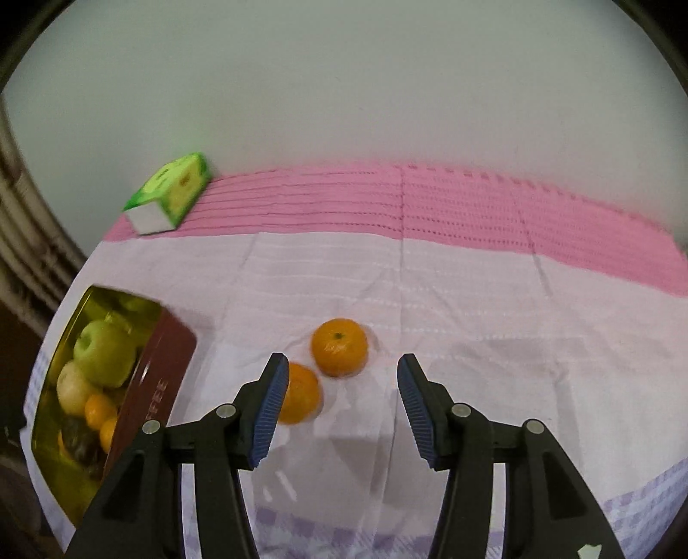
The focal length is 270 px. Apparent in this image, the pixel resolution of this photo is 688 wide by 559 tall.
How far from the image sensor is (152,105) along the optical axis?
0.867 feet

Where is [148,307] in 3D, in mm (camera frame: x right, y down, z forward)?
(-171, 14, 189)

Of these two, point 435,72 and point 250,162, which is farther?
point 250,162

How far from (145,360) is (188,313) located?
3.28 inches

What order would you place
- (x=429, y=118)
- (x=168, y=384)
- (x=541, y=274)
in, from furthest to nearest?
(x=429, y=118), (x=541, y=274), (x=168, y=384)

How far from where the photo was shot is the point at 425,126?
27.3 cm

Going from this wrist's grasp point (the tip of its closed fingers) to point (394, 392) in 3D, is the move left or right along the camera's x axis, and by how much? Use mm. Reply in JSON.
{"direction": "right", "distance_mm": 34}

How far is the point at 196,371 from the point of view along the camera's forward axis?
0.189 m

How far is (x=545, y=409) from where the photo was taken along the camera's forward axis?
13.5 cm

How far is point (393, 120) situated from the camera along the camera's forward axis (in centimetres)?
27.6

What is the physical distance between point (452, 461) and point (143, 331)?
28.3 centimetres

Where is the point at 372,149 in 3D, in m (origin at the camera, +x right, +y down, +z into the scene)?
(0.041, -0.187, 0.314)

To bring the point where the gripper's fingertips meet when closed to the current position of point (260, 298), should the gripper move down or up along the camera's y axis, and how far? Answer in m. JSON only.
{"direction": "up", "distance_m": 0.030}

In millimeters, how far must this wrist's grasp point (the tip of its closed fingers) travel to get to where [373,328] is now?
71

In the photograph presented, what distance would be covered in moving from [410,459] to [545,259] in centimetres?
22.6

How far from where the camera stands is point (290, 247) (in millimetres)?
257

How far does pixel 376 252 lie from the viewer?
0.785 feet

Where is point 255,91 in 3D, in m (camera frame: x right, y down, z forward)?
(-0.113, -0.262, 0.263)

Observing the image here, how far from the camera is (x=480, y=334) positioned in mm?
179

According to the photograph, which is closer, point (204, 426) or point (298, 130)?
point (204, 426)

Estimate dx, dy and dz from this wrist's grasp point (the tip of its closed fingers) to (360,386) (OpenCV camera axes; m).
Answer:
(0.012, 0.028, 0.042)

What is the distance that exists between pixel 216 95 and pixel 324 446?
16.66 inches

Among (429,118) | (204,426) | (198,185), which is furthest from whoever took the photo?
(198,185)

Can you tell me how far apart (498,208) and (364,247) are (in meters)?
0.171

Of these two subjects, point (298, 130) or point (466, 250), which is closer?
point (466, 250)

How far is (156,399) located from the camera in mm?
154

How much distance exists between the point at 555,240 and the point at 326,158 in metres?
0.314
